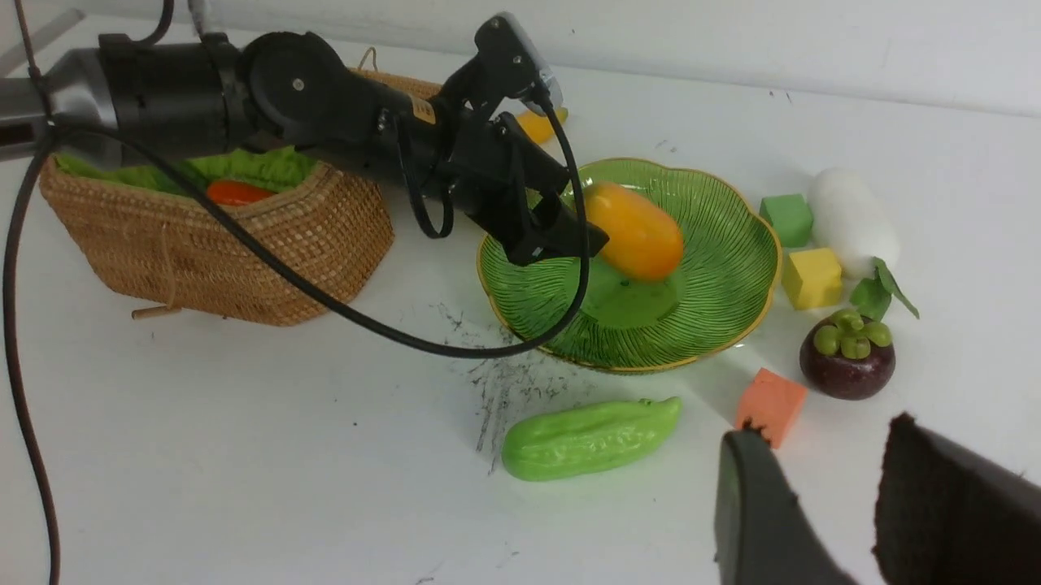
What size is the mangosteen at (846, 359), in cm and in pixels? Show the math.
Actual span ≈ 6.1 cm
Edges: (830, 395), (866, 318)
Span in the image = sqrt((866 - 830)^2 + (395 - 318)^2) = 85 px
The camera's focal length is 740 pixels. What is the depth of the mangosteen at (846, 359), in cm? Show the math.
Distance from the camera = focal length * actual span / span in the image = 740 * 6.1 / 85 = 53.1 cm
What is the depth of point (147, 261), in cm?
61.5
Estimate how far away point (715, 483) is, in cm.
51.3
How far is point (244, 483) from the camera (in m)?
0.54
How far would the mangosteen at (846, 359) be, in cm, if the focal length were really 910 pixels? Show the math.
Distance from the camera = focal length * actual span / span in the image = 910 * 6.1 / 85 = 65.3 cm
